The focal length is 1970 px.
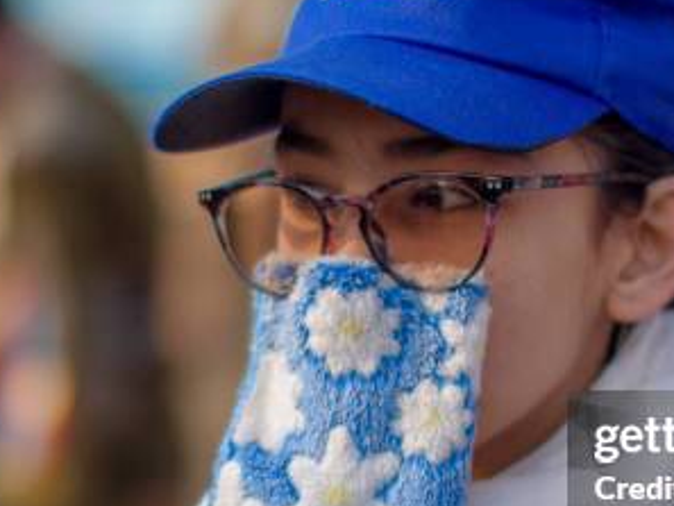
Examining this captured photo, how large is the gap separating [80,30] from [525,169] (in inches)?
387

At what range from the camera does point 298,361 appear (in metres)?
1.59

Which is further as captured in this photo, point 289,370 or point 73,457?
point 73,457

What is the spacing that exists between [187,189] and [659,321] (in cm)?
724

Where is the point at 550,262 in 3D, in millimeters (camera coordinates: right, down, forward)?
(175, 7, 1611)

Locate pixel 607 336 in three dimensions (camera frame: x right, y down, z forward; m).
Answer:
(0.23, 0.07, 1.68)

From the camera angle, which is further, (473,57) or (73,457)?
(73,457)

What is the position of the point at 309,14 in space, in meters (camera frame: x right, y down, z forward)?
(-0.02, -0.20, 1.68)

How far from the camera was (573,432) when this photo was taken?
5.34ft

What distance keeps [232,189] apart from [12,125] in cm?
297

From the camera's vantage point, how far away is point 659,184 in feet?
5.43

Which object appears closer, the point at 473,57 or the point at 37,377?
the point at 473,57

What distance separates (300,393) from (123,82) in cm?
963

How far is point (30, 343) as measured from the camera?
4.42 meters

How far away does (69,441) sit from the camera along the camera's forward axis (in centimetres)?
436

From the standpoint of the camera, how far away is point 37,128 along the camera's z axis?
442 centimetres

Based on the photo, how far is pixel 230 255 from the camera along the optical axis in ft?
5.62

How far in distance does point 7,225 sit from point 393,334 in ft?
9.84

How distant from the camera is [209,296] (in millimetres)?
6456

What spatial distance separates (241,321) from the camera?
19.5 ft

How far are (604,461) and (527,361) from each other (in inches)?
4.1
